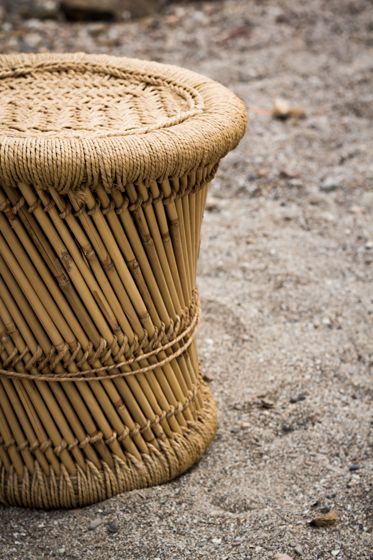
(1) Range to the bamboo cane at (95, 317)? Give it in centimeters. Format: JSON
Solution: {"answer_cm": 83.0}
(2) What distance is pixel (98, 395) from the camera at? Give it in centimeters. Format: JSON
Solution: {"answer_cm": 87.5}
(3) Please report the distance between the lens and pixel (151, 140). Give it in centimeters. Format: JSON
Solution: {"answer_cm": 76.4}
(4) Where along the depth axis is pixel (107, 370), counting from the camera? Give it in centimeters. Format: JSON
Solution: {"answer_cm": 87.0}
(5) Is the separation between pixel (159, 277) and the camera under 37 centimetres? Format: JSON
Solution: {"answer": false}
